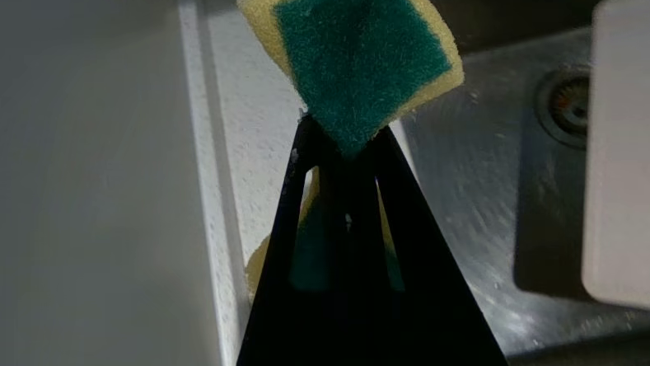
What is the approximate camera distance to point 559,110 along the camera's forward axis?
0.687 metres

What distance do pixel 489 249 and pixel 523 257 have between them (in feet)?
0.127

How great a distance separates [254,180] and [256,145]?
3.3cm

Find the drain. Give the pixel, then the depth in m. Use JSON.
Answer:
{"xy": [563, 107], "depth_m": 0.687}

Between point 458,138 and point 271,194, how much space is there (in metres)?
0.342

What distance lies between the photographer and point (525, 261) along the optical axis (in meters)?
0.644

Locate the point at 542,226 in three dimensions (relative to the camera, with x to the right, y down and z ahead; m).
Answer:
(0.257, 0.050, 0.655)

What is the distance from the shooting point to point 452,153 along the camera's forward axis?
0.692m

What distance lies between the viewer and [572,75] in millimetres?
696

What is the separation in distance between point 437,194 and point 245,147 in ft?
1.017

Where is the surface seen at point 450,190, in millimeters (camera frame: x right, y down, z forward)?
(154, 7, 679)

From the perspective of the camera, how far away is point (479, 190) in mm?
673

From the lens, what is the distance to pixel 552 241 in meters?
0.647

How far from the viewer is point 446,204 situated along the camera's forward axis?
68.0cm

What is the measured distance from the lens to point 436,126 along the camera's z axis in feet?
2.332
